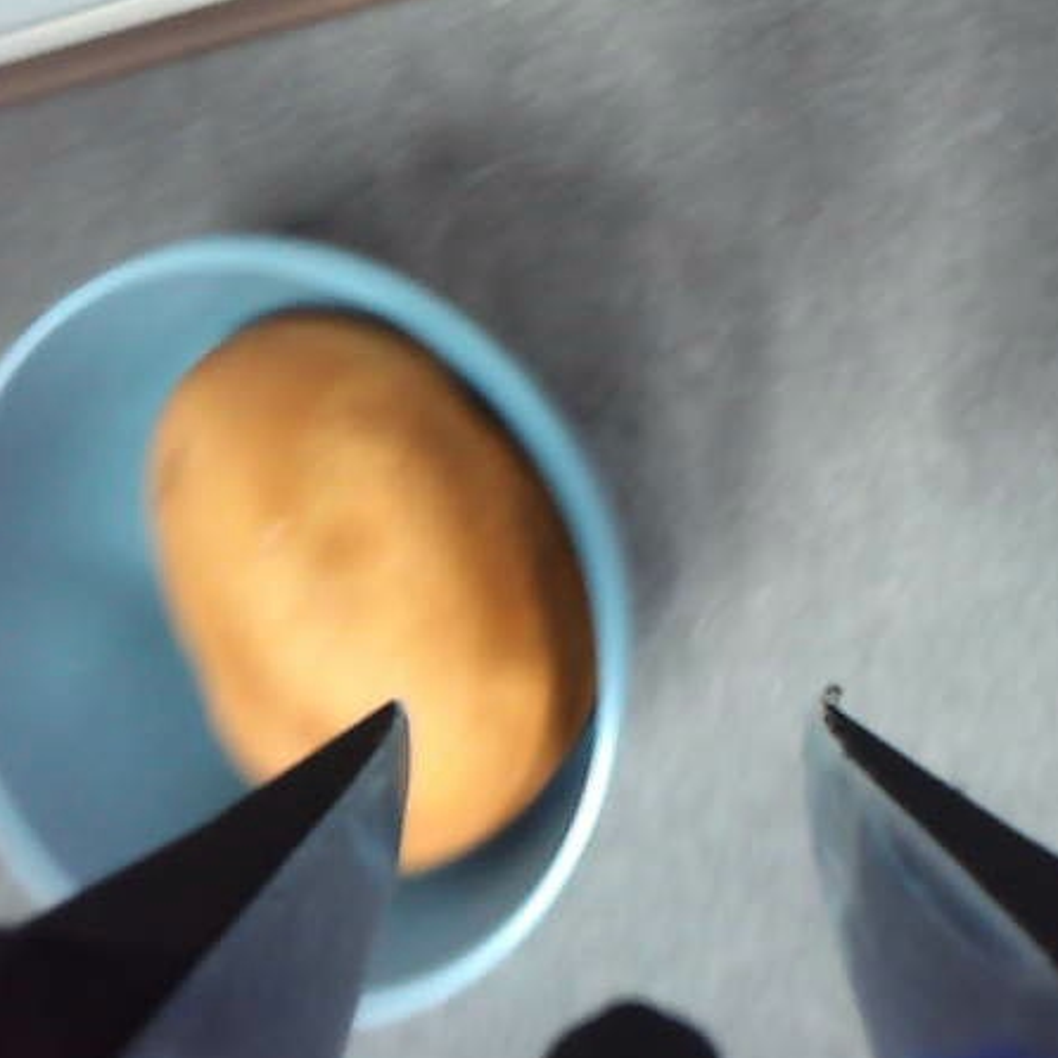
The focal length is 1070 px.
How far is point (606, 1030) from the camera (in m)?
0.222
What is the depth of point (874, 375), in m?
0.191
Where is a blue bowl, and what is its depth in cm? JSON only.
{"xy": [86, 755], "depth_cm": 19.5}
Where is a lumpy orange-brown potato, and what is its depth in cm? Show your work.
Pixel: (366, 549)
Opposite edges: (270, 318), (472, 845)
Size in pixels = sqrt((472 - 270)**2 + (845 - 318)**2) = 564 px
Actual size ~ 9.0 cm
Depth = focal length * actual size / size in pixels = 1070 * 9.0 / 564 = 17.1 cm
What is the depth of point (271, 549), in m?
0.156
